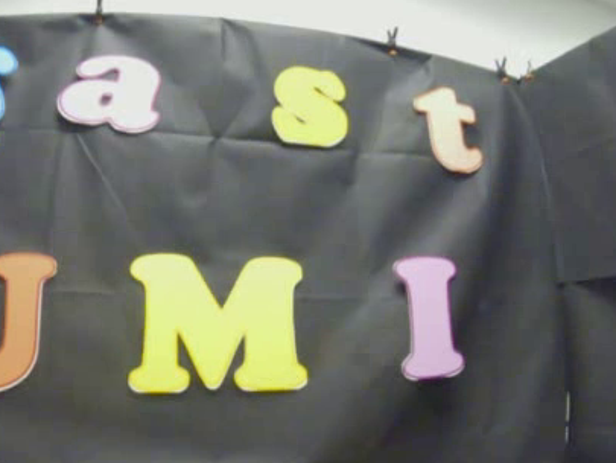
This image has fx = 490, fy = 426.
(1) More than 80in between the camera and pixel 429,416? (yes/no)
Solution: no
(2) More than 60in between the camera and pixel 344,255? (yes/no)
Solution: no
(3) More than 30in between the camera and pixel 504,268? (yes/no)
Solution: yes
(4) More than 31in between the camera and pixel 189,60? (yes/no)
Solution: yes
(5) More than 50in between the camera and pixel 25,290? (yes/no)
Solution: no
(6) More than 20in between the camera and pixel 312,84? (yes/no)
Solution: yes
